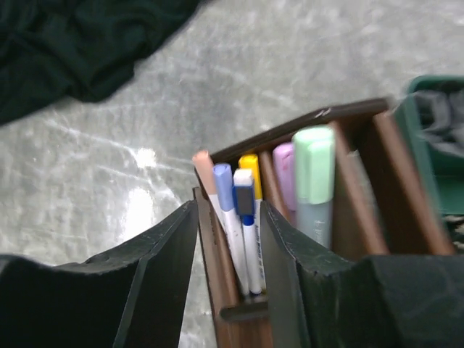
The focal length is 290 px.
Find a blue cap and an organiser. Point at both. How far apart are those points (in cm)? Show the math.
Blue cap: at (221, 170), depth ≈ 18.5 cm
Organiser: at (363, 126), depth ≈ 19.1 cm
Difference across the image ≈ 10.0 cm
Depth difference = 19.1 - 18.5 = 0.6 cm
Total distance = sqrt(difference across the image^2 + depth difference^2) = sqrt(10.0^2 + 0.6^2) = 10.0 cm
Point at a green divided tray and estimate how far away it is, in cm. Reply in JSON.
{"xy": [440, 170], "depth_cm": 28.0}
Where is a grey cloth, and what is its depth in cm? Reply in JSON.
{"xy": [440, 108], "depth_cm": 24.3}
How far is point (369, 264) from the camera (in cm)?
3.4
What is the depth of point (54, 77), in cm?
32.0
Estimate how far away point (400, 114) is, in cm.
25.6
